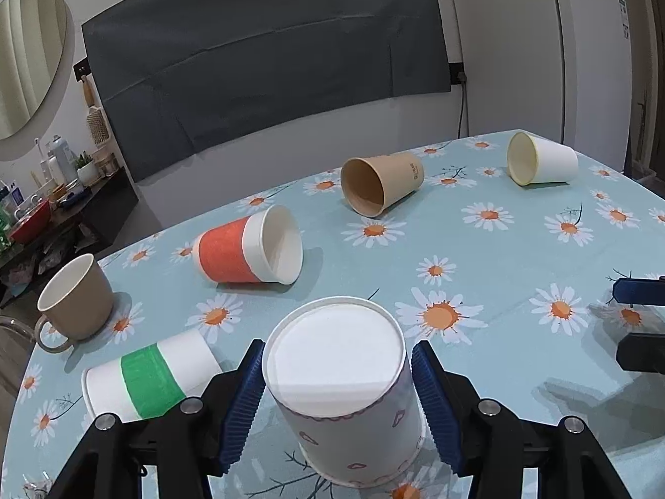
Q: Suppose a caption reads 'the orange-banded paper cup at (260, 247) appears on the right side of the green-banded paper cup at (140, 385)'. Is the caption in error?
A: no
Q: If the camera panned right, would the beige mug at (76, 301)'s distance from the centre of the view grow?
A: yes
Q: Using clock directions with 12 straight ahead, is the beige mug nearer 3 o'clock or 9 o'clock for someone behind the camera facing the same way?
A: 9 o'clock
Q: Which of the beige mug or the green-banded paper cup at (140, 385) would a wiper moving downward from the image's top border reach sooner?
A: the beige mug
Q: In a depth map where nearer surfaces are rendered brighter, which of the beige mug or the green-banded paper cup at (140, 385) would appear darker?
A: the beige mug
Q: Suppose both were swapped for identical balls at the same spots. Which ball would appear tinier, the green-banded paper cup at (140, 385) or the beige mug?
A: the beige mug
